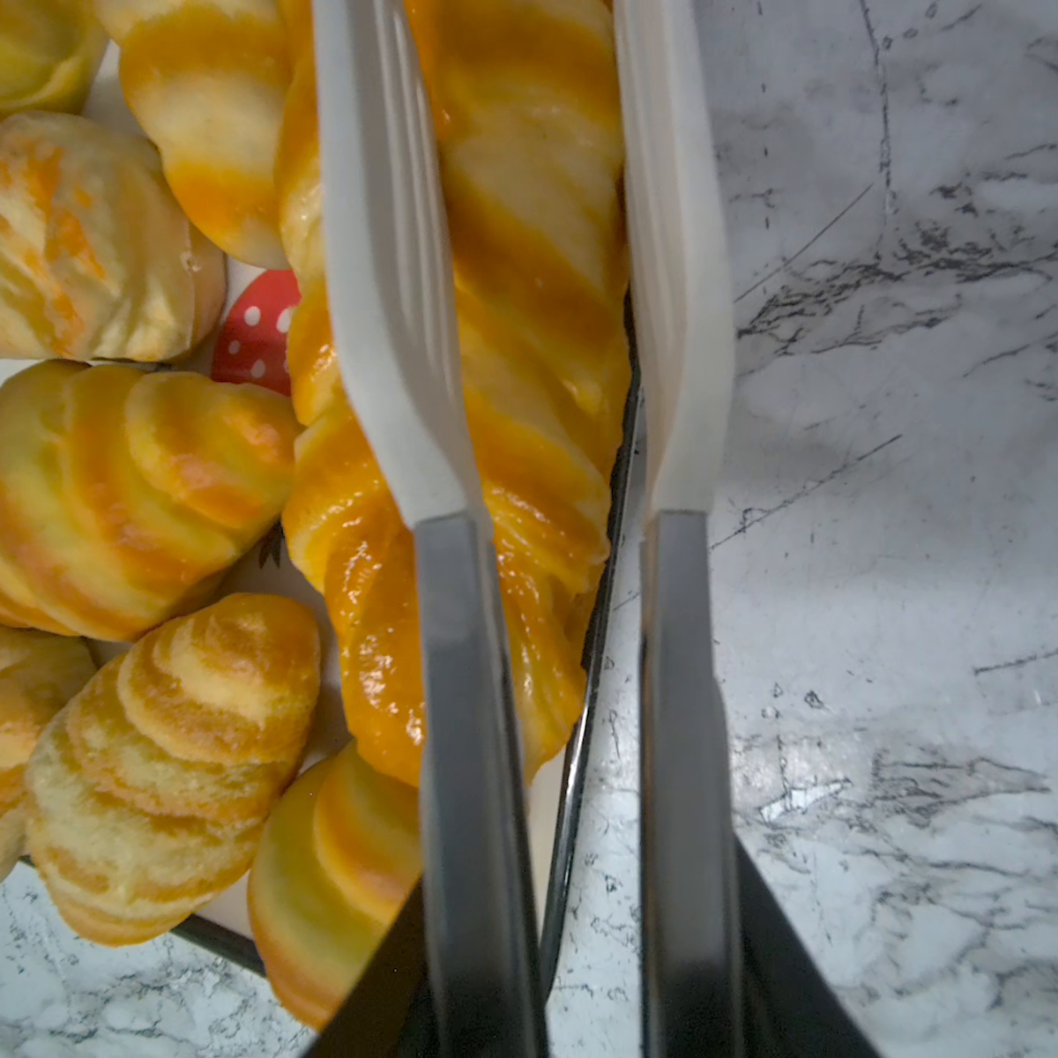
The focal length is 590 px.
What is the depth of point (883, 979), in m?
0.161
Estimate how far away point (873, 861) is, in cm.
15.8
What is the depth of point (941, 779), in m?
0.150
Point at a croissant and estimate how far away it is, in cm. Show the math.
Location: (126, 475)
Edge pixels: (97, 638), (140, 370)
Size in the image = sqrt((140 - 97)**2 + (638 - 370)**2) = 271 px
Actual size ~ 7.4 cm
Distance from the camera = focal length * actual size / size in the image = 590 * 7.4 / 271 = 16.1 cm
